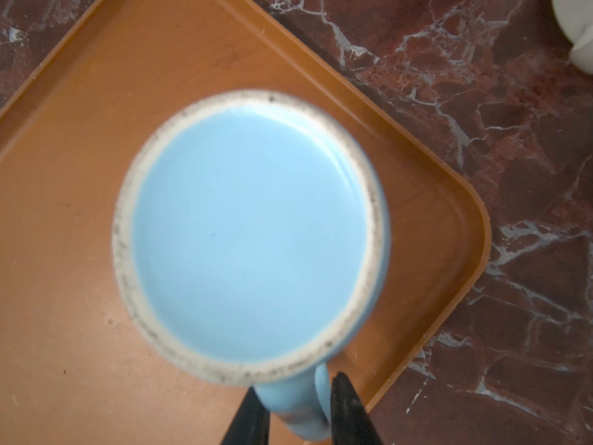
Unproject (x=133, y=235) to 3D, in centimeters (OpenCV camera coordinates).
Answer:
(-3.5, 0.3, 6.0)

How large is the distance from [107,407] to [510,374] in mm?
227

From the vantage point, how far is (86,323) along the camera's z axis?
0.547 feet

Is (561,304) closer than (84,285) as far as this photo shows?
Yes

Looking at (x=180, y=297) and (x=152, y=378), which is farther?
(x=152, y=378)

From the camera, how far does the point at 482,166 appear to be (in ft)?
0.522

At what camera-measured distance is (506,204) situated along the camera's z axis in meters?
0.156

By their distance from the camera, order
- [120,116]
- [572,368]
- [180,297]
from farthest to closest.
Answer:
[120,116] → [572,368] → [180,297]

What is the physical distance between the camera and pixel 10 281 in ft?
0.571

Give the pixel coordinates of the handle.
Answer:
[305, 414]

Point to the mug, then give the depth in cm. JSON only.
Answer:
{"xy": [250, 234], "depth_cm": 5.9}

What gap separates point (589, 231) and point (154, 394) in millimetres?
258

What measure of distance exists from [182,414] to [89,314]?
0.080m

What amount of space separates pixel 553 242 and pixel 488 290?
0.043 m

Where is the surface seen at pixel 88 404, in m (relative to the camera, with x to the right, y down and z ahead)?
(-0.123, 0.100, 0.162)

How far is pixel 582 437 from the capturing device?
0.141m

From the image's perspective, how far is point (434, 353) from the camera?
15.2cm

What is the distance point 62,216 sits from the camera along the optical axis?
0.574 ft

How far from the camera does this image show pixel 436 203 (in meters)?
0.156
